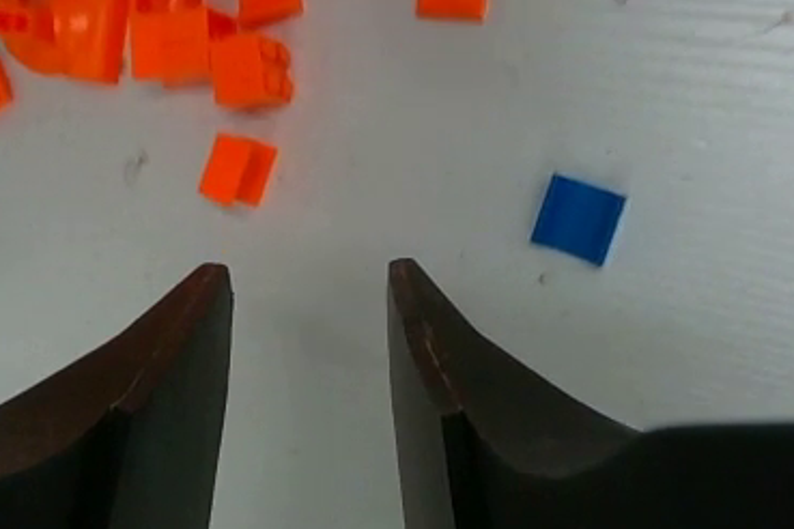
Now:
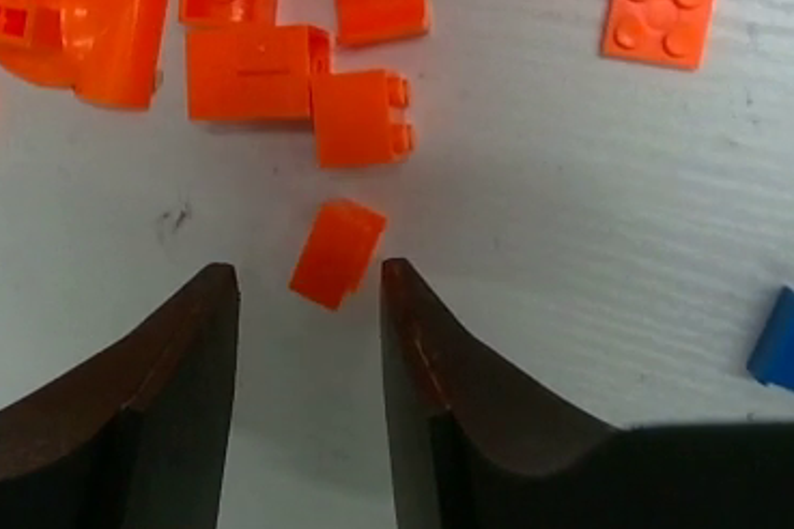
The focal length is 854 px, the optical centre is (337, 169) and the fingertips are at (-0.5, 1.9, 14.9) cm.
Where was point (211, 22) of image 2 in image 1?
[151, 14]
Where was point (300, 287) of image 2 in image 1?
[205, 193]
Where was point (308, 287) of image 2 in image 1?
[213, 194]
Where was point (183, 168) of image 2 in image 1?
[140, 125]
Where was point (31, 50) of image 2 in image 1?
[34, 45]
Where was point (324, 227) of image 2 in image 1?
[222, 151]
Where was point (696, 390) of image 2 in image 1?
[498, 259]
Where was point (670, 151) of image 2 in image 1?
[470, 81]
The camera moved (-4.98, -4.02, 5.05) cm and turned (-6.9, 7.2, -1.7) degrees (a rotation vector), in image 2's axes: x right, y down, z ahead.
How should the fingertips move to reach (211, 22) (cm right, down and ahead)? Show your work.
In image 1: (151, 14)
Lens distortion: small
With the camera's turn undone = (151, 14) rotated by (6.9, -7.2, 1.7) degrees = (34, -111)
Disparity in x = 34 − 211 = -177 px
Pixels from centre = 34 − 337 = -303 px
Depth = (focal length × move right − pixels from centre × move ahead) ÷ disparity = (854 × (-4.98) − (-303) × 5.05) ÷ (-177) = (-4252.92 − (-1530.15)) ÷ (-177) = -2722.77 ÷ (-177) = 15.4 cm
Right of the camera = (x − centre x) × depth ÷ focal length = (211 − 337) × 15.4 ÷ 854 = -2.3 cm
Down from the camera = (y − centre y) × depth ÷ focal length = (22 − 169) × 15.4 ÷ 854 = -2.7 cm
Offset = (right, down, depth) − fingertips = (-2.3, -2.7, 15.4) − (-0.5, 1.9, 14.9) = (-1.8, -4.6, 0.5) cm
If I closed now, would that point be between the fingertips? no
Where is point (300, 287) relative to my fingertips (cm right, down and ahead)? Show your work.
In image 1: (205, 193)
Lens distortion: small
With the camera's turn undone = (205, 193) rotated by (6.9, -7.2, 1.7) degrees = (92, 83)
Disparity in x = 92 − 300 = -208 px
Pixels from centre = 92 − 337 = -245 px
Depth = (focal length × move right − pixels from centre × move ahead) ÷ disparity = (854 × (-4.98) − (-245) × 5.05) ÷ (-208) = (-4252.92 − (-1237.25)) ÷ (-208) = -3015.67 ÷ (-208) = 14.5 cm
Right of the camera = (x − centre x) × depth ÷ focal length = (300 − 337) × 14.5 ÷ 854 = -0.6 cm
Down from the camera = (y − centre y) × depth ÷ focal length = (287 − 169) × 14.5 ÷ 854 = 2.0 cm
Offset = (right, down, depth) − fingertips = (-0.6, 2.0, 14.5) − (-0.5, 1.9, 14.9) = (-0.1, 0.1, -0.4) cm
If I closed now, would that point be between the fingertips? yes
